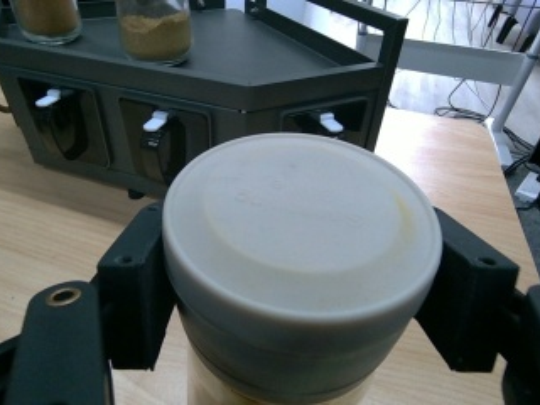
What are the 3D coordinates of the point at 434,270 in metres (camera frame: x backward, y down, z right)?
(-0.070, 0.013, 0.031)

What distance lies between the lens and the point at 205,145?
283mm

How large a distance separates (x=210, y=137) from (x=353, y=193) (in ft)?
0.684

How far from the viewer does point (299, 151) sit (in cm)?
9.4

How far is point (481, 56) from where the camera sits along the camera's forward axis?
1.706m

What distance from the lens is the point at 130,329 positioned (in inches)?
2.81

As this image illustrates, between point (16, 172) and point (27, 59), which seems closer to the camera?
point (27, 59)

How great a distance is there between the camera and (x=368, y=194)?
0.275ft

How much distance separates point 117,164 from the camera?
33.3 cm

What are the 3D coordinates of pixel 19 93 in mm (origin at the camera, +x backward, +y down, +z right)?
(-315, -97, -223)

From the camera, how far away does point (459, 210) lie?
37.2cm

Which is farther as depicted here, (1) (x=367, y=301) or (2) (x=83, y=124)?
(2) (x=83, y=124)

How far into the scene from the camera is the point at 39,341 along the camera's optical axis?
54mm

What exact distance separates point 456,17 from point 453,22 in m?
0.166

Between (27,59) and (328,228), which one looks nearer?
(328,228)

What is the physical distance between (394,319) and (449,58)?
6.597 ft

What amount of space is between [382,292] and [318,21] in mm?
2335

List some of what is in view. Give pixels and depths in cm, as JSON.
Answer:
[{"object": "dark grey angular rack", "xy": [252, 58], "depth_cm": 34.6}, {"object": "white lid", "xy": [302, 225], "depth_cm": 7.5}]
